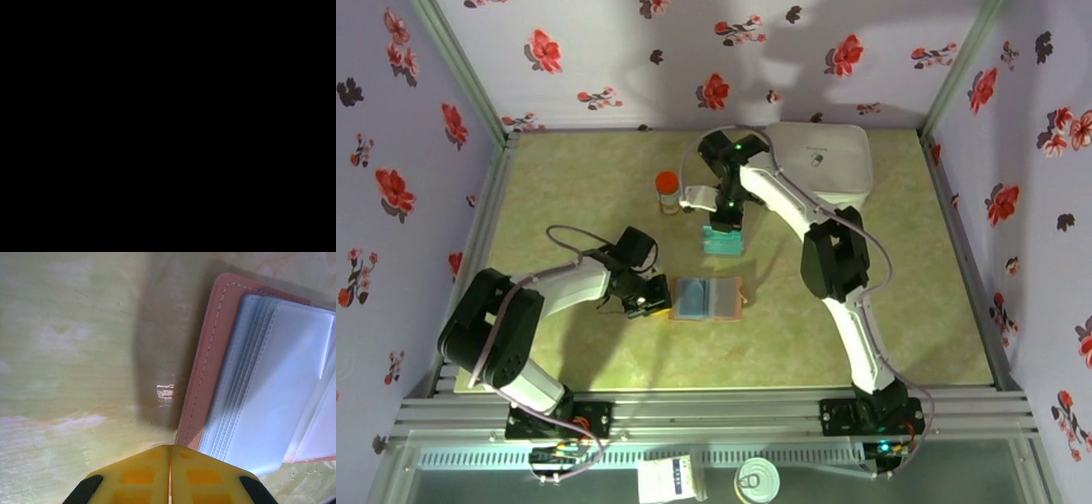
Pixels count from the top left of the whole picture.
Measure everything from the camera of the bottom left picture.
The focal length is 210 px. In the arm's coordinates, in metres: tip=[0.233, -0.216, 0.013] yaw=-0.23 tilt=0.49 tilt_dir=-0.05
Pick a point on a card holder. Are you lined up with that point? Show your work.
Card holder: pixel (273, 384)
Going straight down, the gripper lands at: (167, 438)
Error right in the image ~ 0.045 m
Error up in the image ~ 0.026 m
Image right, in the arm's axes = (cos(yaw), sin(yaw)) = (cos(-0.23), sin(-0.23)) = (0.974, -0.228)
Image up, in the arm's axes = (-sin(yaw), cos(yaw)) = (0.228, 0.974)
Move = error right * image right + error up * image up = 0.045 * (0.974, -0.228) + 0.026 * (0.228, 0.974) = (0.050, 0.015) m
Target = tip + move = (0.233, -0.216) + (0.050, 0.015) = (0.283, -0.201) m
Length of the move = sqrt(0.050**2 + 0.015**2) = 0.052 m
Lined up (within 0.02 m)? 0.052 >= 0.02, so no
